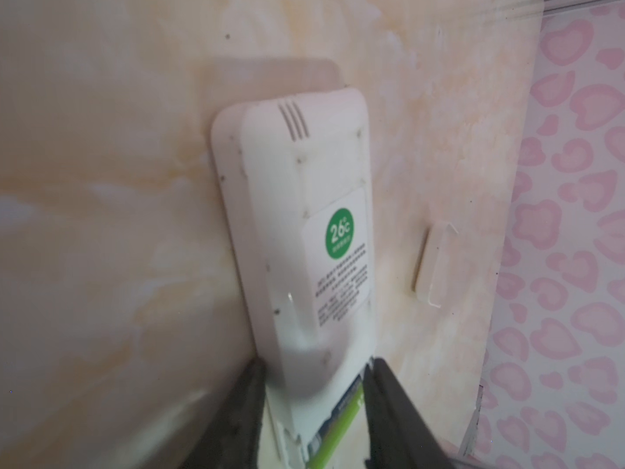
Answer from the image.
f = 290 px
**Question:** After applying np.flipud to the image, which would appear higher, the white remote or the green battery at <335, 434>?
**Answer:** the green battery

**Question:** Which would a tape measure from the camera show a smaller reading for, the white remote or the green battery at <335, 434>?
**Answer:** the white remote

**Question:** Towing the green battery at <335, 434> and the white remote away from the lens together, is the green battery at <335, 434> the trailing one?
**Answer:** no

